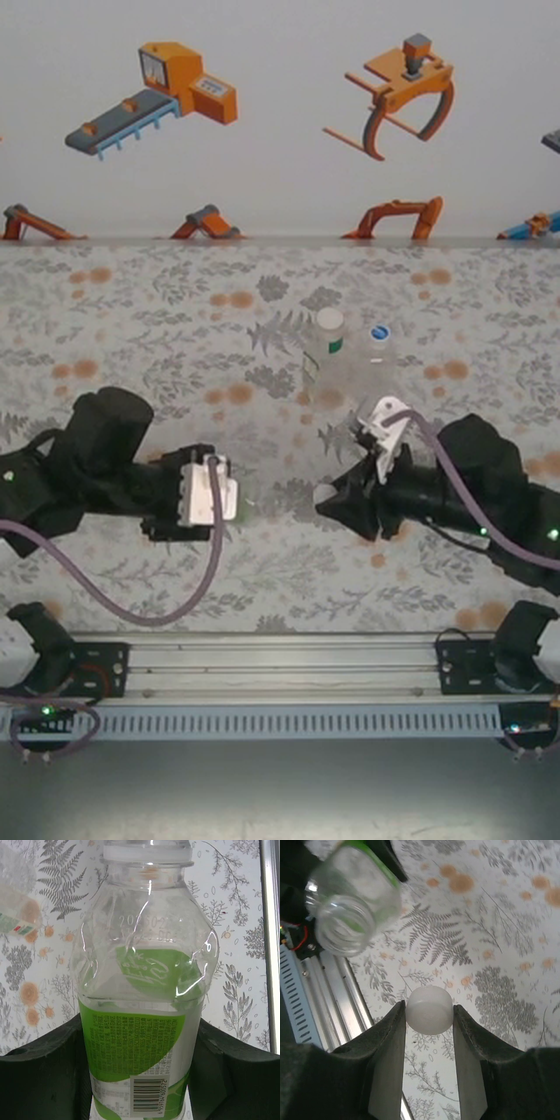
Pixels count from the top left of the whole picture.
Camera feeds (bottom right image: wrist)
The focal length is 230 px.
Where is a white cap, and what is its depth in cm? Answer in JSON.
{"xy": [429, 1009], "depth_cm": 13.5}
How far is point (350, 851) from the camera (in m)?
0.15
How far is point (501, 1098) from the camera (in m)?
0.06
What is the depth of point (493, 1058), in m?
0.06
